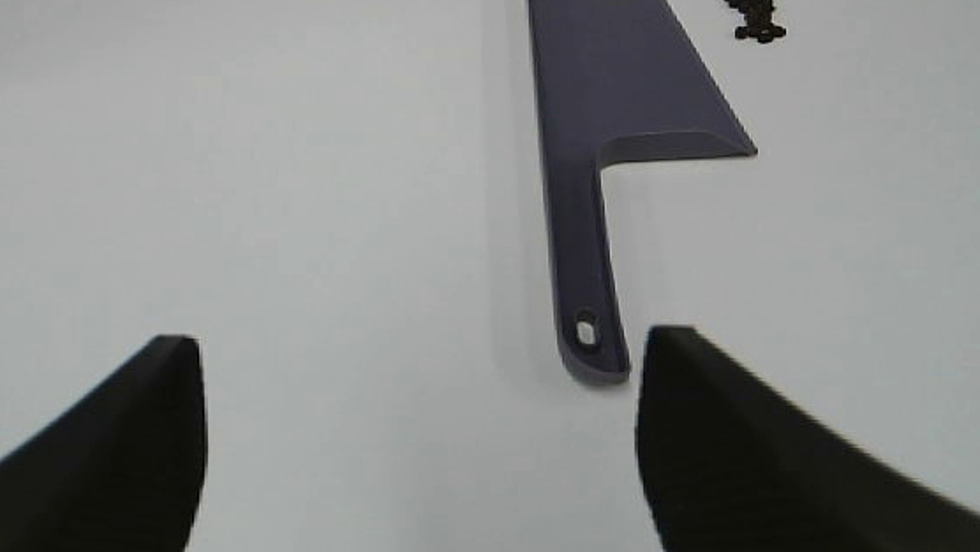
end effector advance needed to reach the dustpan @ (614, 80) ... 0.38 metres.
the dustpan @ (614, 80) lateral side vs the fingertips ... Right.
